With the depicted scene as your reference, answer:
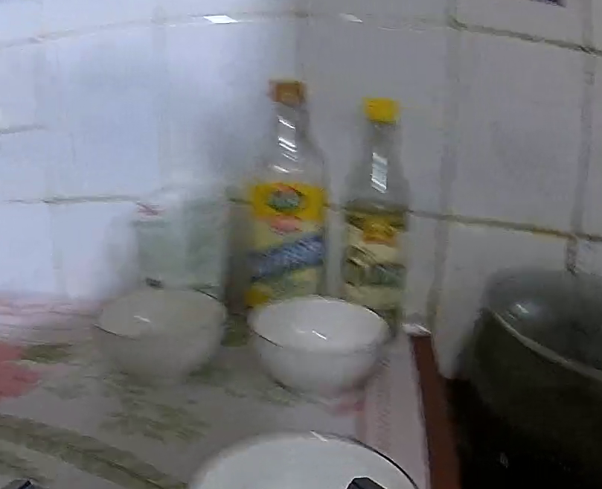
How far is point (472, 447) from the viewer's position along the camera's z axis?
420 mm

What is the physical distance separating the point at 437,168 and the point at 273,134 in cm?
17.5

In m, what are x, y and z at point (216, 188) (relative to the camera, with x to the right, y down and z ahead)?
(-0.090, -0.061, 0.599)

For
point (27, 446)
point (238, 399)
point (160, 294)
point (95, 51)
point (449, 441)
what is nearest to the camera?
point (27, 446)

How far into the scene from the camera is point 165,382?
471 mm

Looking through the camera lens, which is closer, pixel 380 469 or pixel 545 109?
pixel 380 469

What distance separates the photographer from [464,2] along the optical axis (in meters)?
0.53

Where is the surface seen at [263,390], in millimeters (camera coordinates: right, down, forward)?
(-32, 127, 475)

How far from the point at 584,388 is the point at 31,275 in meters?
0.64

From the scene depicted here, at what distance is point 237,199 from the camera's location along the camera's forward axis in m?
0.61

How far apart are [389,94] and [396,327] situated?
0.796ft

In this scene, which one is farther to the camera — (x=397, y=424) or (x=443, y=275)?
(x=443, y=275)

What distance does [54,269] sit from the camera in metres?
0.66

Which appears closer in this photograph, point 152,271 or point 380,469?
point 380,469

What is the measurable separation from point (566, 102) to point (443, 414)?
355 mm

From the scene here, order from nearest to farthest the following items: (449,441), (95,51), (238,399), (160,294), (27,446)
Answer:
1. (27,446)
2. (449,441)
3. (238,399)
4. (160,294)
5. (95,51)

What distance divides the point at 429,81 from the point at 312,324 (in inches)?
11.01

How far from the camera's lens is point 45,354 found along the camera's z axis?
0.51 meters

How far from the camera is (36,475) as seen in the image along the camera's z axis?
332mm

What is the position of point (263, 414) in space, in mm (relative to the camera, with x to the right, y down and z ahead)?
(-29, 138, 438)

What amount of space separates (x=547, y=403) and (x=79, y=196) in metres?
0.55

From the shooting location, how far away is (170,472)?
0.35 m

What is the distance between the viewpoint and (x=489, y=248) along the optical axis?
591 mm
